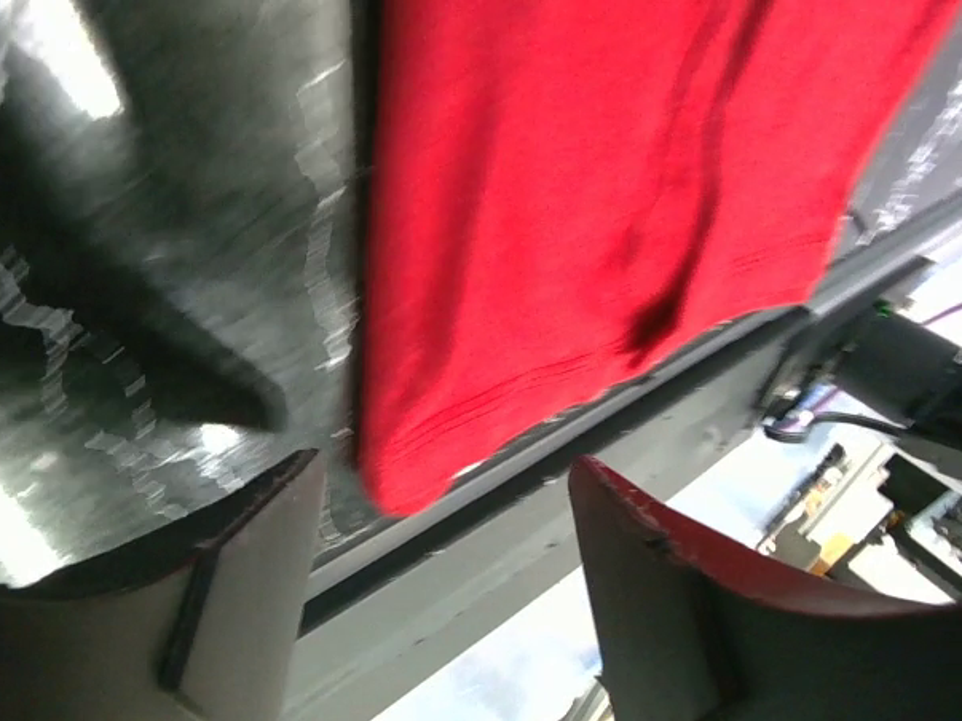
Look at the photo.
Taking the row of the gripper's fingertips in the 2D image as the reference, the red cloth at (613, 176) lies above it.
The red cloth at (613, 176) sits 8.6 cm from the gripper's fingertips.
